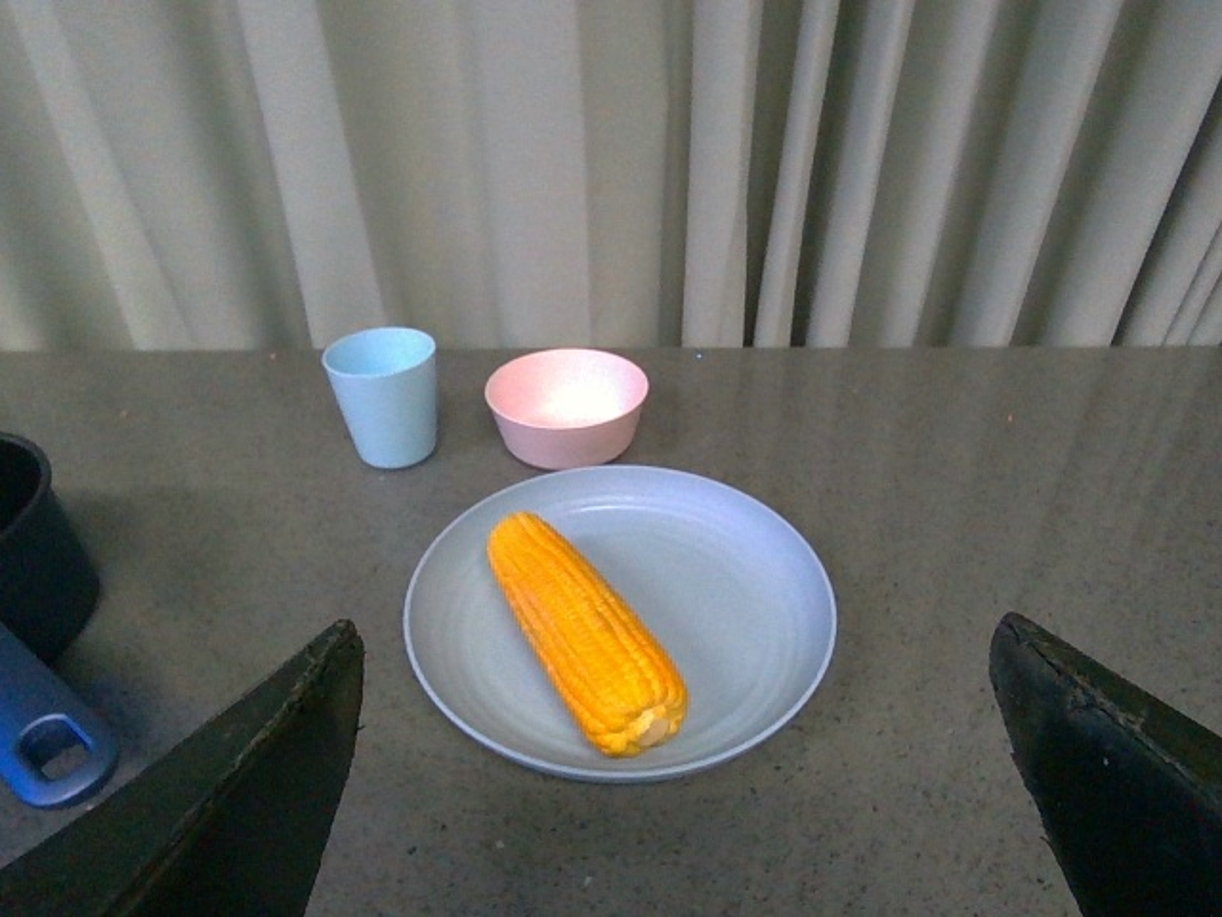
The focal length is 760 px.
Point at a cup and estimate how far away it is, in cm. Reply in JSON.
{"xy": [384, 438], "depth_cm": 53.6}
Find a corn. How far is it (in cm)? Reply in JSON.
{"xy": [613, 673], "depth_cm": 33.6}
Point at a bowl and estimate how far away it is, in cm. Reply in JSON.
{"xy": [566, 405], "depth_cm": 61.2}
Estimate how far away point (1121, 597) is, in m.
0.44
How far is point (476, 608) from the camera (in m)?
0.42
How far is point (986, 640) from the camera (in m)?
0.41
